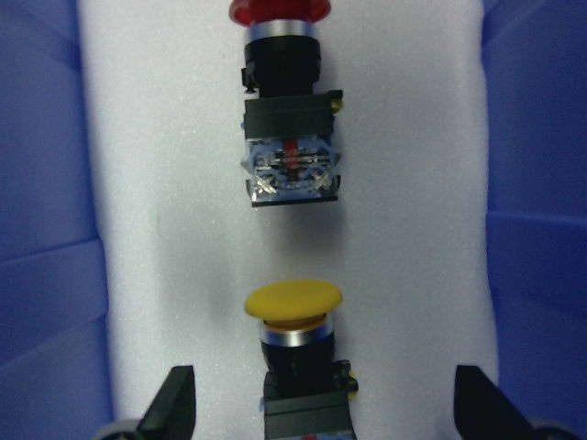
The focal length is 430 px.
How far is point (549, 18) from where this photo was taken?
138 mm

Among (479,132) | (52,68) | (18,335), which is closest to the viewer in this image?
(18,335)

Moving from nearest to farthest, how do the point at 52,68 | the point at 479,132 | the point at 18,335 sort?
the point at 18,335
the point at 52,68
the point at 479,132

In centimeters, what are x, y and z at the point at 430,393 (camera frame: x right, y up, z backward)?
(6.0, -7.7, -19.1)

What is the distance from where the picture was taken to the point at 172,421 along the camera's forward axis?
12.0 cm

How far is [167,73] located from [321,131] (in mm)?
77

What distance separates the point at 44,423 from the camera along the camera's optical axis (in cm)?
14.4

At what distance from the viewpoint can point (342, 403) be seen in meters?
0.162

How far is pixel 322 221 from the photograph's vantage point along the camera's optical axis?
0.188 meters

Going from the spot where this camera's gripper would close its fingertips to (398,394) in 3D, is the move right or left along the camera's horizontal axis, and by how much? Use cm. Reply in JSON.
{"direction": "right", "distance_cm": 3.4}

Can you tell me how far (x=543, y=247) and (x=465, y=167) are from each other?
0.169 feet

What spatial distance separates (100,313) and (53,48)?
109 millimetres

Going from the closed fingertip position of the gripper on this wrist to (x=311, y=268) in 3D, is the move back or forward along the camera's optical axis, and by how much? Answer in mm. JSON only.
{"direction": "forward", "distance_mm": 29}

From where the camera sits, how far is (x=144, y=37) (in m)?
0.182

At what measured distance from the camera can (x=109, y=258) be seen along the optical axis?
0.187 metres

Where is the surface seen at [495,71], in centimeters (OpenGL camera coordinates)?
(8.2, 6.1, -17.4)

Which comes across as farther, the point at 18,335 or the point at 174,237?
the point at 174,237

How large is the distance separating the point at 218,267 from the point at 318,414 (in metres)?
0.074

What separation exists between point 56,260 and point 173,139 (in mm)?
68

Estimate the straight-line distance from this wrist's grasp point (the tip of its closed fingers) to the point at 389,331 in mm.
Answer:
43

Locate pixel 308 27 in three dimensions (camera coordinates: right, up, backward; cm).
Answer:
(0.5, 7.1, -15.4)

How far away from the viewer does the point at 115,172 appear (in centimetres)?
18.5

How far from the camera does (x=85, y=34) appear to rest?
7.14 inches

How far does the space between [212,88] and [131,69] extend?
3.5cm

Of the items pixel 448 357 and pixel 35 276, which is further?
pixel 448 357

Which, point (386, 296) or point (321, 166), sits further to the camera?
point (386, 296)

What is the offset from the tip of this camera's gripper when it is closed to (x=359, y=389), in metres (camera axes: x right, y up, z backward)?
(0.016, -0.018, -0.032)
